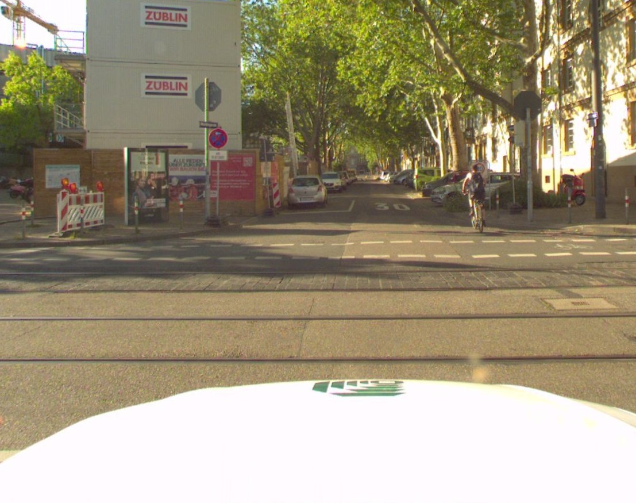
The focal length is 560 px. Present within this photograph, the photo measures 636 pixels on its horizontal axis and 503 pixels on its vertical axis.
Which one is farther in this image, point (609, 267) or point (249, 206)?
point (249, 206)

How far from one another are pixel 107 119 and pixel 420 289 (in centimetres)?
1812

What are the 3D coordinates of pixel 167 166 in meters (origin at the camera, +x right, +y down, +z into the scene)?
(-4.78, -2.71, 17.94)

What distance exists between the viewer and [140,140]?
2247cm

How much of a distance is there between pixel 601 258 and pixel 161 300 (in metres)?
7.46

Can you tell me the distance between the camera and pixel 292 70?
180 feet

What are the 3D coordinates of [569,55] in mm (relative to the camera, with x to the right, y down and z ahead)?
(12935, -9868, 26727)

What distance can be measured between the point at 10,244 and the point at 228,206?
8.63 metres

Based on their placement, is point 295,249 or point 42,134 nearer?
point 295,249

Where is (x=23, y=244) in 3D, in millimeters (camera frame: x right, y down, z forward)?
(-7084, -256, 14075)

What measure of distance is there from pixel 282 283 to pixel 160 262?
3.43 m

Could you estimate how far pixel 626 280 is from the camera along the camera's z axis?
7.81 metres

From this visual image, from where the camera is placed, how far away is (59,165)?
20862mm

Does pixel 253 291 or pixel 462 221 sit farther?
pixel 462 221

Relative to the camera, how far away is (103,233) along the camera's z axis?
15.4 metres

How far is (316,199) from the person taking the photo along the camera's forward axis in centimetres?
2463

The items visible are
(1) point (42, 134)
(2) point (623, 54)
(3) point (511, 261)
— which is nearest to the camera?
(3) point (511, 261)

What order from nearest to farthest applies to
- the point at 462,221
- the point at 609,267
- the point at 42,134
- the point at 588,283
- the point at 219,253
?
1. the point at 588,283
2. the point at 609,267
3. the point at 219,253
4. the point at 462,221
5. the point at 42,134

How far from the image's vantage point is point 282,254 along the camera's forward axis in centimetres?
1133

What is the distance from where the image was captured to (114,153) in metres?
21.0

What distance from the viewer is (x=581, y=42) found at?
24751 millimetres

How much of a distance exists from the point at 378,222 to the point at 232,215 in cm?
658

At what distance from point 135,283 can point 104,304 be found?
1486 mm
